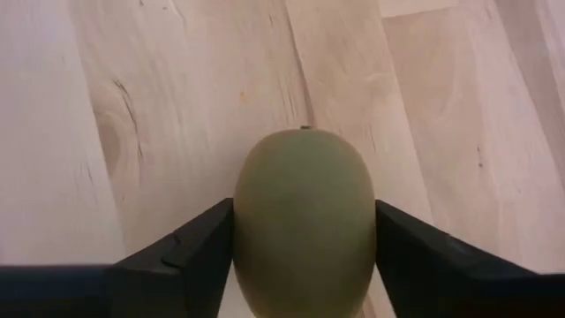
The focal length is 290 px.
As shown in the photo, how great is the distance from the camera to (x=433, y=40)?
0.143 meters

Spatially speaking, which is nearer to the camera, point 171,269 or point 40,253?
point 171,269

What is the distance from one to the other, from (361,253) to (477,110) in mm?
111

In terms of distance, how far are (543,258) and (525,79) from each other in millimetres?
93

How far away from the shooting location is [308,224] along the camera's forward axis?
0.080 meters

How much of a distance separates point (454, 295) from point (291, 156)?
0.052 metres

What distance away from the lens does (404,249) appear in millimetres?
79

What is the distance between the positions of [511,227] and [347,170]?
0.116m

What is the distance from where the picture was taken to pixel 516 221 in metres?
0.144

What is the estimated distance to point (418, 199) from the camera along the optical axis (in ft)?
0.450

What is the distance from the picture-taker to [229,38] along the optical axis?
0.128 meters

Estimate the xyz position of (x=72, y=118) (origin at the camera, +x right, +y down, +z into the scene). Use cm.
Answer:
(-8.6, -1.7, 11.7)

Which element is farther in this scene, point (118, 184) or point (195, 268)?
point (118, 184)

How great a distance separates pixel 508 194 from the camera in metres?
0.144

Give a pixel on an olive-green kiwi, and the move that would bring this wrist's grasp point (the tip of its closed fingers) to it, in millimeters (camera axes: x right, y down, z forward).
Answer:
[305, 216], offset (-4, -3, -28)

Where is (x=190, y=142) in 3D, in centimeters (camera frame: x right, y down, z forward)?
(-3.9, -0.8, 12.3)

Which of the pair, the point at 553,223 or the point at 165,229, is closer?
the point at 165,229

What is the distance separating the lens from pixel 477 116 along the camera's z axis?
144 millimetres
